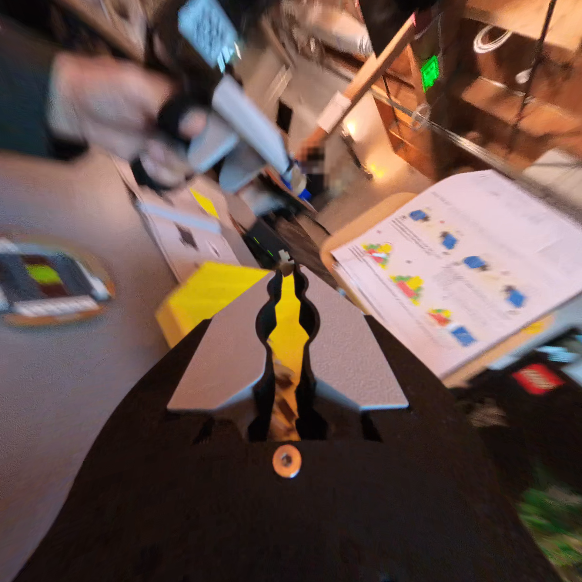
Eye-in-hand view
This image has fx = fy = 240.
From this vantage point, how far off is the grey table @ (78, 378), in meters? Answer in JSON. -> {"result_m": 0.188}
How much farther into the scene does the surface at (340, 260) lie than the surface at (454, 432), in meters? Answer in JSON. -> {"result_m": 0.421}
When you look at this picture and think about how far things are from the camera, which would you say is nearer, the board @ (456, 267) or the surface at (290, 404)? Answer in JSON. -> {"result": "surface at (290, 404)"}
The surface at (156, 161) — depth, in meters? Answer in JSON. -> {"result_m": 0.203}
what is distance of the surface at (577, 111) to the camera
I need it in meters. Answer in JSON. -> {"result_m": 2.834}
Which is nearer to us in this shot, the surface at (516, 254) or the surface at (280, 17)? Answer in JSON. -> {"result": "surface at (516, 254)"}
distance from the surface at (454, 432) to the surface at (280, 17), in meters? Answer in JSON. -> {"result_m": 7.378}
